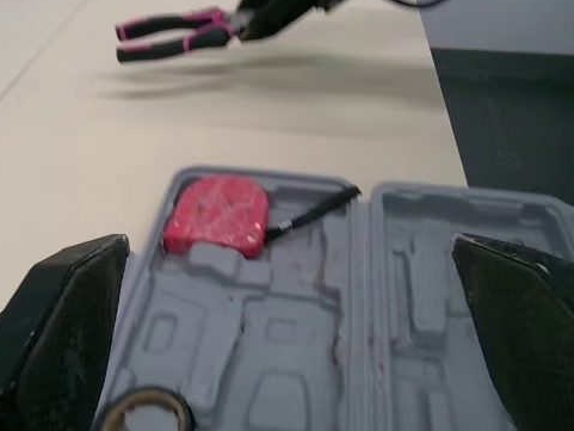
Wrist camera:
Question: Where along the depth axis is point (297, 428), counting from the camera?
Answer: I'd estimate 20.9 cm.

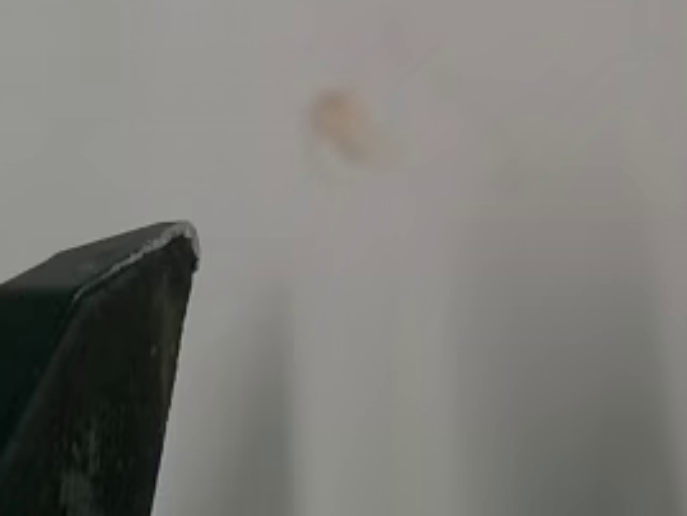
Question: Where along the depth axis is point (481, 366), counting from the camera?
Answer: I'd estimate 13.3 cm.

